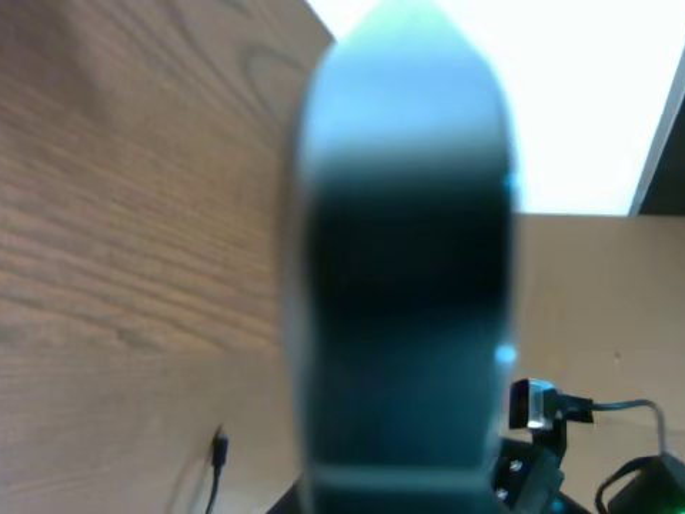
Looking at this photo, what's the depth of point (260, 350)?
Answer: 18.0 inches.
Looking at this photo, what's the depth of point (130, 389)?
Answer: 13.1 inches.
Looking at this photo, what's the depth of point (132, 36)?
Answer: 12.2 inches.
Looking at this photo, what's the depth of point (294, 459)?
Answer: 20.9 inches.
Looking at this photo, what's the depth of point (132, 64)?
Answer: 12.3 inches.
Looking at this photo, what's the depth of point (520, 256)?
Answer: 40.3 inches.
